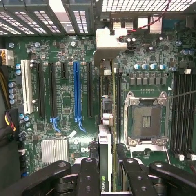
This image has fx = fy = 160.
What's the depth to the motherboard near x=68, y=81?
27 cm
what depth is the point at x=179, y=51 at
26 cm
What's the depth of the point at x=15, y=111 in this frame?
26 cm
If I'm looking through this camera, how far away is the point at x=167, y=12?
22 cm
